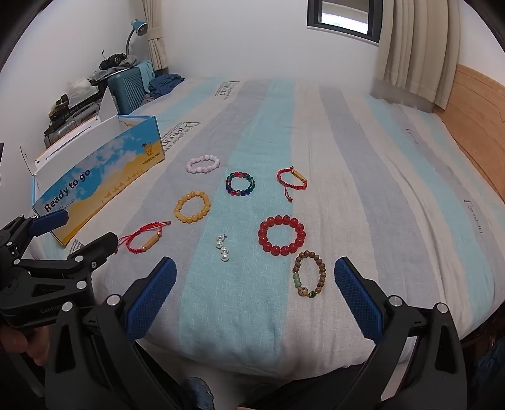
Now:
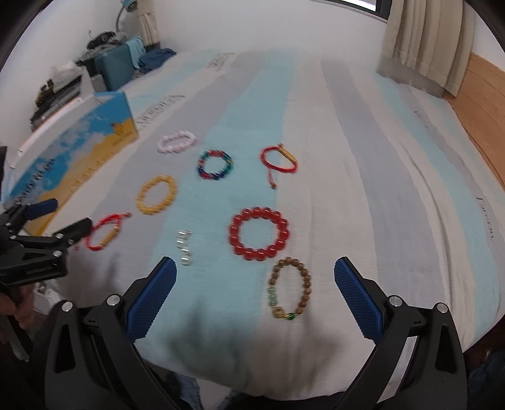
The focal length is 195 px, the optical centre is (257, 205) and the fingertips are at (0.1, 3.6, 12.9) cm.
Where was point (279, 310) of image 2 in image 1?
[303, 289]
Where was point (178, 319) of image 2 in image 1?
[222, 304]
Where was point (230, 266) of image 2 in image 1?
[261, 260]
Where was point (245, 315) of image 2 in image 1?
[277, 296]
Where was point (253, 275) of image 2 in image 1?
[280, 266]
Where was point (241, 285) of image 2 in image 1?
[272, 274]
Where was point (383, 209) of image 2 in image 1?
[376, 214]
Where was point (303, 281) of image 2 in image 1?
[319, 268]
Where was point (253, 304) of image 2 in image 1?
[282, 287]
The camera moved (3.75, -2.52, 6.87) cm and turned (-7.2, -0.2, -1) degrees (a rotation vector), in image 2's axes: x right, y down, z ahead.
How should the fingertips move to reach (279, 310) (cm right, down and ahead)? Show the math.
Match in image 1: (303, 289)
Lens distortion: large, but it mostly cancels out here
With the camera's turn undone = (303, 289) rotated by (7.2, 0.2, 1) degrees = (300, 262)
Parallax in y = 262 − 310 = -48 px
Pixels from centre = 262 − 205 = 57 px
Depth = (focal length × move down − pixels from centre × move ahead) ÷ parallax = (195 × (-2.52) − 57 × 6.87) ÷ (-48) = (-491.4 − 391.59) ÷ (-48) = -882.99 ÷ (-48) = 18.4 cm
Right of the camera ≈ 2.3 cm
Down from the camera ≈ 11.1 cm
Offset = (right, down, depth) − fingertips = (2.3, 11.1, 18.4) − (0.1, 3.6, 12.9) = (2.2, 7.5, 5.5) cm
Between the fingers? no
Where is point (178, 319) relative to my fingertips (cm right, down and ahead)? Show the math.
Match in image 1: (222, 304)
Lens distortion: too large to triangulate
Estimated depth ≈ 17.1 cm
Right of the camera ≈ -8.5 cm
Down from the camera ≈ 12.4 cm
Offset = (right, down, depth) − fingertips = (-8.5, 12.4, 17.1) − (0.1, 3.6, 12.9) = (-8.6, 8.8, 4.2) cm
Between the fingers? no
